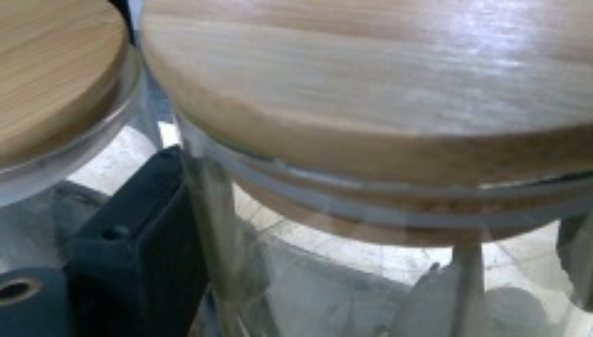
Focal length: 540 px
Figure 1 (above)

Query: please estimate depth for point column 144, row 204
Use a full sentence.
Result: From where the picture was taken, point column 144, row 204 is about 0.079 m away.
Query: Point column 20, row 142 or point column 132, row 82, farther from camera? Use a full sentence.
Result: Ranking point column 20, row 142 and point column 132, row 82 by depth, the farther comes out as point column 132, row 82.
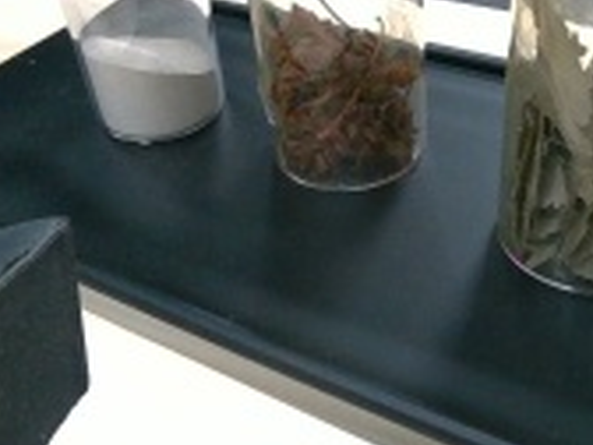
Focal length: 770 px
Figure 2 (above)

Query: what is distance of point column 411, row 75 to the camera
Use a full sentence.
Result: Point column 411, row 75 has a depth from the camera of 0.287 m.
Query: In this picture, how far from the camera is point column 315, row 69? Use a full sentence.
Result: Point column 315, row 69 has a depth from the camera of 0.273 m.
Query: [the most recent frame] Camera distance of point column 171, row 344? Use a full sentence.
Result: The scene depth at point column 171, row 344 is 0.268 m.
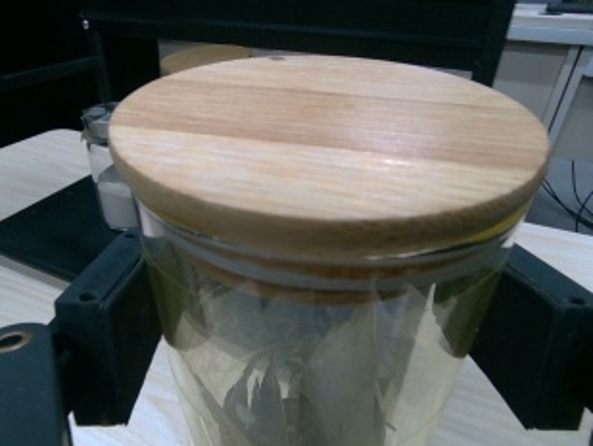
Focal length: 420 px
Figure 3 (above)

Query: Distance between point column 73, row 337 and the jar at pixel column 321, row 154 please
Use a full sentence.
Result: In the real scene, point column 73, row 337 and the jar at pixel column 321, row 154 are separated by 0.052 m, point to point.
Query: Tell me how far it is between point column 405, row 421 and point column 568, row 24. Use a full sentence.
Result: The direct distance between point column 405, row 421 and point column 568, row 24 works out to 1.545 m.
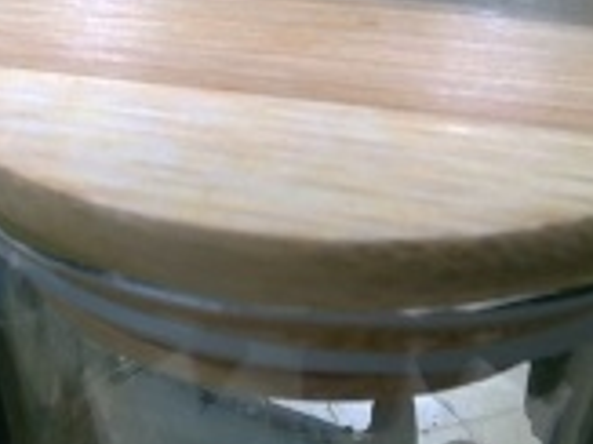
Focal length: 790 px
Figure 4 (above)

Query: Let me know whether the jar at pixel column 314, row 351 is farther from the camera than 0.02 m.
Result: yes
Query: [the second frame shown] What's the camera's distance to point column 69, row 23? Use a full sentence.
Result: The depth of point column 69, row 23 is 0.320 m.
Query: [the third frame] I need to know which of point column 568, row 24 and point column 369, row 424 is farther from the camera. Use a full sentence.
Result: Comparing point column 568, row 24 with point column 369, row 424, the object at greater depth is point column 568, row 24.
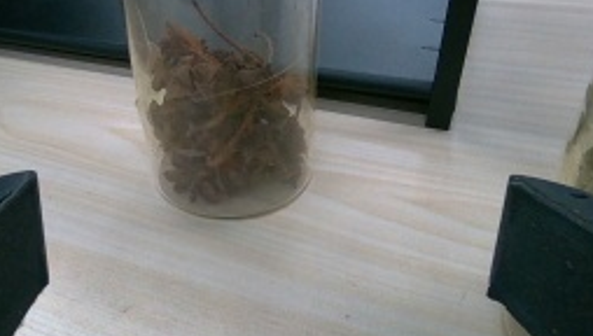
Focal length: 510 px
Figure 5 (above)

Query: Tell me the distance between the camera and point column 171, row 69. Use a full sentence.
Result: The z-distance from the camera to point column 171, row 69 is 0.153 m.
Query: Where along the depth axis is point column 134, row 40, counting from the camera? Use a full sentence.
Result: The scene depth at point column 134, row 40 is 0.156 m.
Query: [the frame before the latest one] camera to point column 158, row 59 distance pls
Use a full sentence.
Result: The camera is separated from point column 158, row 59 by 0.065 m.
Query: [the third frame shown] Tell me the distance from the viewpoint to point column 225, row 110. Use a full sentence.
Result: Along the camera's viewing axis, point column 225, row 110 is 0.069 m out.
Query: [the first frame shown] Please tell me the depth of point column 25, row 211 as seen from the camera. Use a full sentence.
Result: Looking through the camera, point column 25, row 211 is about 0.125 m away.
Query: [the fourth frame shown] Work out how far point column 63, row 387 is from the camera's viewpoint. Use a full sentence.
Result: Point column 63, row 387 is at a depth of 0.060 m.
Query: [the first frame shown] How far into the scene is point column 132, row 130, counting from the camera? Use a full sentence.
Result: Point column 132, row 130 sits 0.134 m from the camera.
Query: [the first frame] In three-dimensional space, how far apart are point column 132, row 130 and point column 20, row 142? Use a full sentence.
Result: The straight-line distance between point column 132, row 130 and point column 20, row 142 is 0.028 m.
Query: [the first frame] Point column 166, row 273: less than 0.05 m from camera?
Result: no
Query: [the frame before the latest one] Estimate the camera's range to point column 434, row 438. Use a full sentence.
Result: Along the camera's viewing axis, point column 434, row 438 is 0.057 m out.
